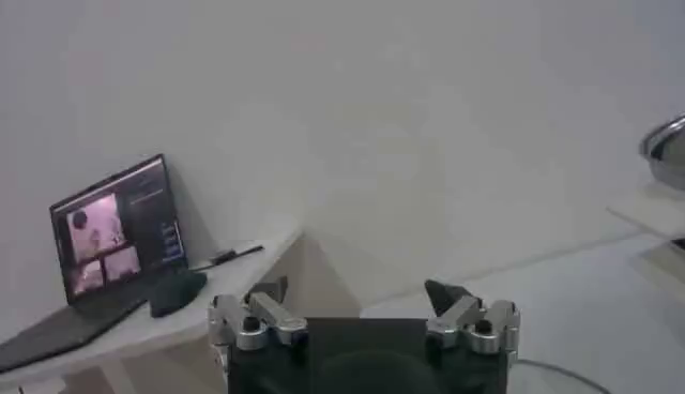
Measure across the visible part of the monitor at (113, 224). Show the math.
True span ≈ 24.2 cm
Edges: (100, 182), (131, 278)
Apparent span = sqrt((131 - 100)^2 + (278 - 182)^2) = 101 px
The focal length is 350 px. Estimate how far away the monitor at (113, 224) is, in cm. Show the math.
Distance = focal length * true span / apparent span = 350 * 24.2 / 101 = 83.9 cm
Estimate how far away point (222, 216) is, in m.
0.778
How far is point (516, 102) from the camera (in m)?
0.587
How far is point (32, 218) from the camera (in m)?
0.927
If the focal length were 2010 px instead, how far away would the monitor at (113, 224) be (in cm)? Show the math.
Distance = focal length * true span / apparent span = 2010 * 24.2 / 101 = 481.6 cm
